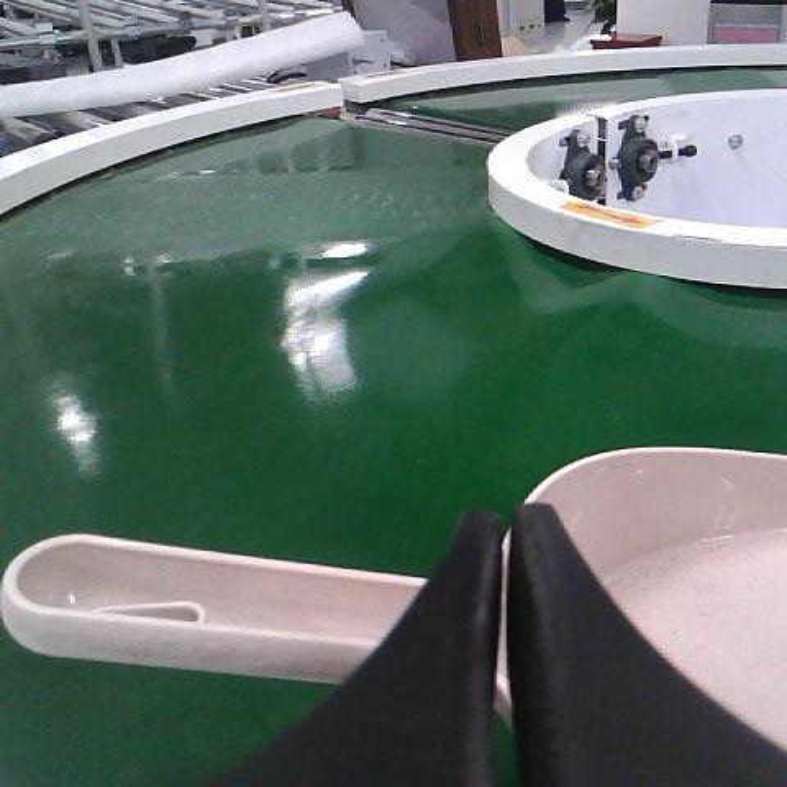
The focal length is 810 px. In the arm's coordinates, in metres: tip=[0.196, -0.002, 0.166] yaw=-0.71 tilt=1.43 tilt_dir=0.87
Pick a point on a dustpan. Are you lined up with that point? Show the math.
Dustpan: at (771, 607)
Where the gripper would land, going straight down: below the picture
Error right in the picture ≈ 0.093 m
Error up in the picture ≈ 0.126 m
Picture right, in the arm's axes = (cos(yaw), sin(yaw)) = (cos(-0.71), sin(-0.71)) = (0.758, -0.652)
Picture up, in the arm's axes = (-sin(yaw), cos(yaw)) = (0.652, 0.758)
Move = error right × picture right + error up × picture up = 0.093 × (0.758, -0.652) + 0.126 × (0.652, 0.758) = (0.153, 0.035) m
New position = tip + move = (0.196, -0.002) + (0.153, 0.035) = (0.349, 0.033) m
Distance to move = √(0.153² + 0.035²) = 0.157 m
Lined up (within 0.02 m)? 0.157 ≥ 0.02, so no
